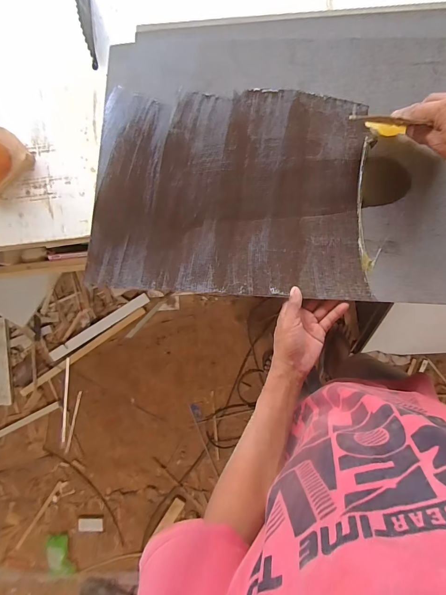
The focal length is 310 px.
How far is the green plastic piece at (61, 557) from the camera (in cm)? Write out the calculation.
Opposite edges: (54, 535), (63, 574)
Physical span ≈ 17.0 cm
Span in the image = √((63 - 54)² + (574 - 535)²) = 40 px
Depth = focal length × physical span / span in the image = 310 × 17.0 / 40 = 131.8 cm
